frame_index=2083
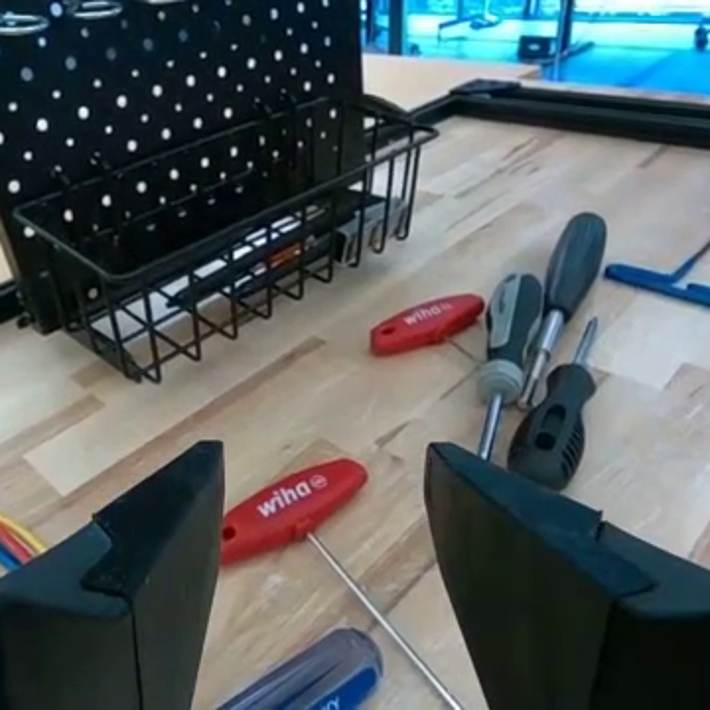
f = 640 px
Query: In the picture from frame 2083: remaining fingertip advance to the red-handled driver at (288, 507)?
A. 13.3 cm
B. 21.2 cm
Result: A.
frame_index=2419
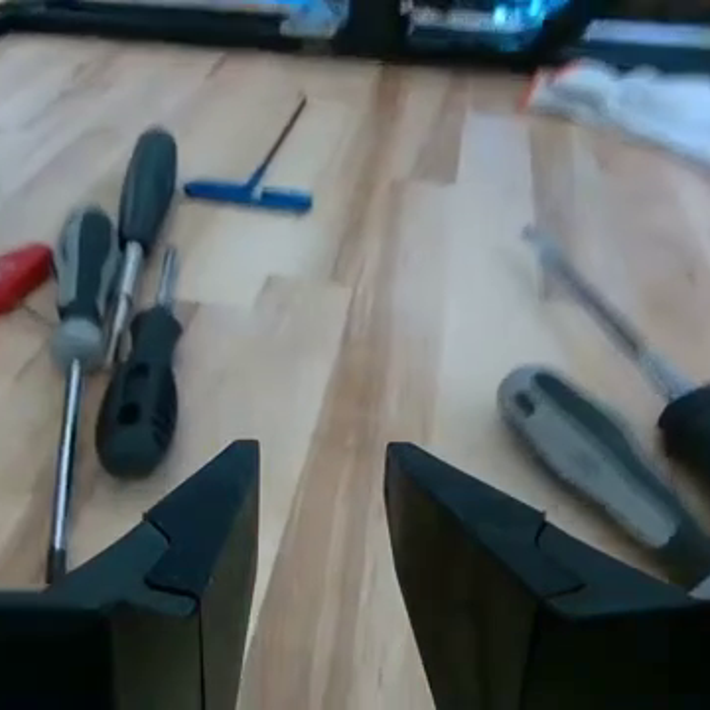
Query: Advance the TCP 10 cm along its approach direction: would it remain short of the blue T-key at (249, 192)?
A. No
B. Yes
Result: B.
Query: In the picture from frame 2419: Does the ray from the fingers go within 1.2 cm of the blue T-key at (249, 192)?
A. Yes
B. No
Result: B.
